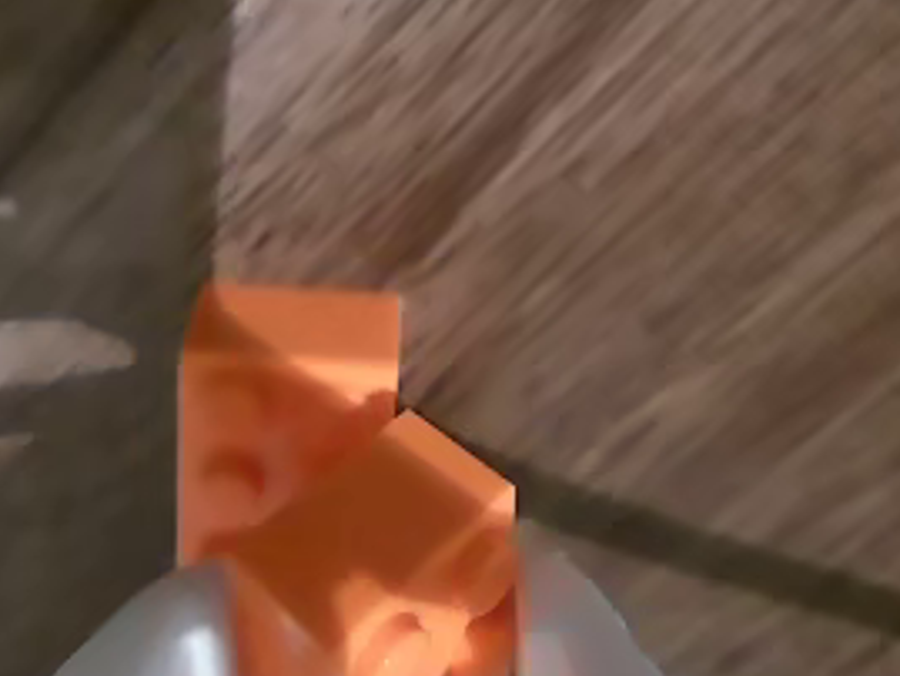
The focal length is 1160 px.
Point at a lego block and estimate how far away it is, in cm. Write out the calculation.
Pixel: (292, 366)
Edges: (179, 423), (373, 433)
Size in the image = √((373 - 179)² + (433 - 423)²) = 194 px
True size ≈ 1.7 cm
Distance = focal length · true size / size in the image = 1160 · 1.7 / 194 = 10.2 cm
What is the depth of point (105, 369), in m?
0.111
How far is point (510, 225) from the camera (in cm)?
10.3
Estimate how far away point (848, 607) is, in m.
0.117
